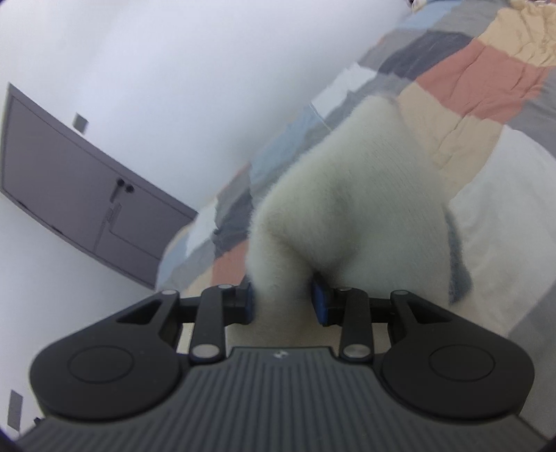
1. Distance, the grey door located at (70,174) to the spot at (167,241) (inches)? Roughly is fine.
32 inches
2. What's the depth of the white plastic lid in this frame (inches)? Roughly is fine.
White plastic lid not found
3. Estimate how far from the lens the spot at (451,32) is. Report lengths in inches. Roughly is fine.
14 inches
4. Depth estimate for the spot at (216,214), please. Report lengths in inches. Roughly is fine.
32 inches
